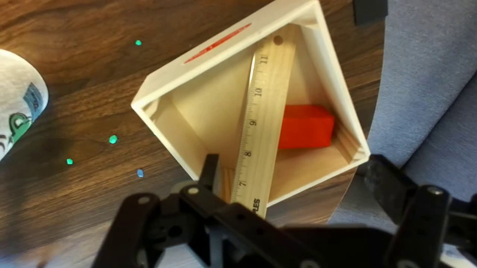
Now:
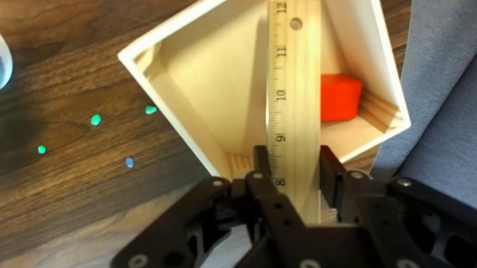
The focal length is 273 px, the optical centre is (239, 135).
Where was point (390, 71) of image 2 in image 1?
[352, 115]
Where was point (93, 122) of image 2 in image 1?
[111, 140]
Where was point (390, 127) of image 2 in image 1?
[353, 159]
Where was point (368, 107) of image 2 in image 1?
[340, 137]
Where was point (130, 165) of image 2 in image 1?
[140, 175]
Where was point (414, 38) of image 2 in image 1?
[424, 41]
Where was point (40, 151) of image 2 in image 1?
[68, 162]
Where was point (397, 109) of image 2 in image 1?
[360, 144]
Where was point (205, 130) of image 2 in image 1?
[202, 151]
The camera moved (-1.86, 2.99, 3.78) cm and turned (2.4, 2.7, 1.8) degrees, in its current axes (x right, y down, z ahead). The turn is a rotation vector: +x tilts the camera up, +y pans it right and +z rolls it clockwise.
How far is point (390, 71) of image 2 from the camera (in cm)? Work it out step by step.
In image 1: (352, 115)
Lens distortion: small
With the camera's turn undone = (352, 115) rotated by (-2.4, -2.7, -1.8) degrees = (336, 123)
Shift in x = 336 - 390 = -54 px
Pixels from centre = 336 - 239 = 97 px
Depth = (focal length · move right - pixels from centre · move ahead) / shift = (273 · (-1.86) - 97 · 3.78) / (-54) = (-507.78 - 366.66) / (-54) = -874.44 / (-54) = 16.2 cm
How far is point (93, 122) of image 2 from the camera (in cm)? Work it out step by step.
In image 1: (111, 140)
Lens distortion: small
With the camera's turn undone = (111, 140) rotated by (-2.4, -2.7, -1.8) degrees = (95, 156)
Shift in y = 156 - 122 = 34 px
Pixels from centre = 156 - 135 = 21 px
Depth = (focal length · move down - pixels from centre · move ahead) / shift = (273 · 2.99 - 21 · 3.78) / 34 = (816.27 - 79.38) / 34 = 736.89 / 34 = 21.7 cm
